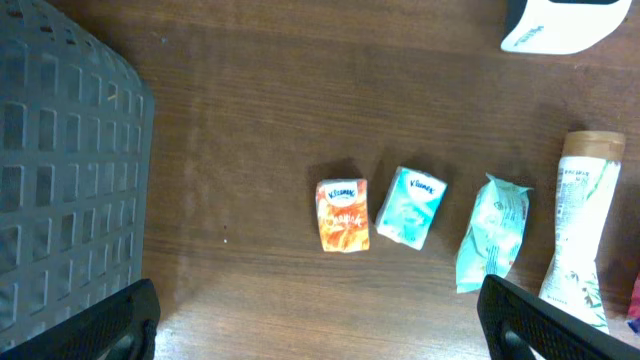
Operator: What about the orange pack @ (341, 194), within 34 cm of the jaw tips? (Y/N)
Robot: Y
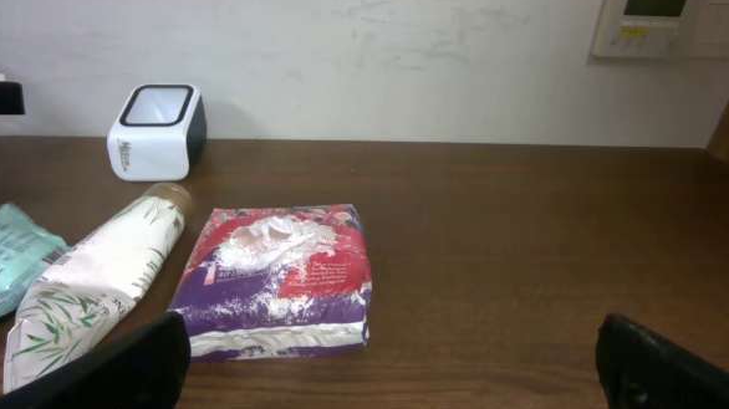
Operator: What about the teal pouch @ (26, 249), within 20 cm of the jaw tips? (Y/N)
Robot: N
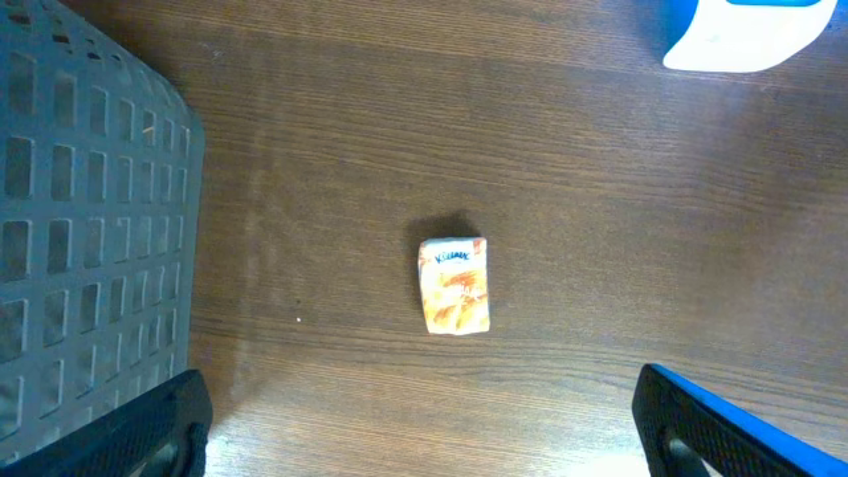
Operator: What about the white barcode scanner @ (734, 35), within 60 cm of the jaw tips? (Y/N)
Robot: Y
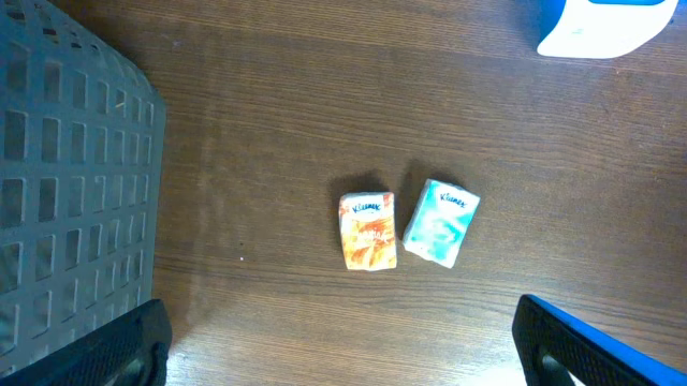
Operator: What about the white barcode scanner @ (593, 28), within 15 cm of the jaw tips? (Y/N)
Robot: N
